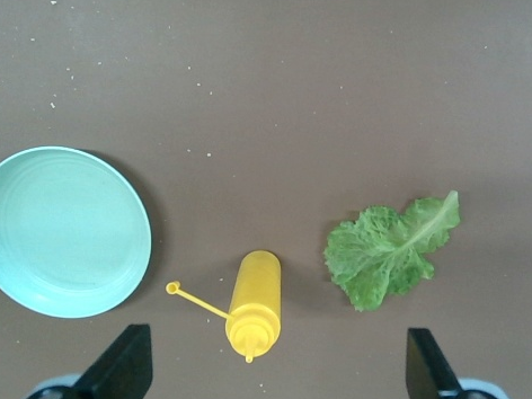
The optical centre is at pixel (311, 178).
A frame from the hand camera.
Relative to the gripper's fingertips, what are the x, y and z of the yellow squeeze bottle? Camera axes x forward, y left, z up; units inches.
[8.3, 1.5, -2.1]
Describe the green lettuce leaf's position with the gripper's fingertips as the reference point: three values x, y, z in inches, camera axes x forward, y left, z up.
[12.9, -3.2, -0.9]
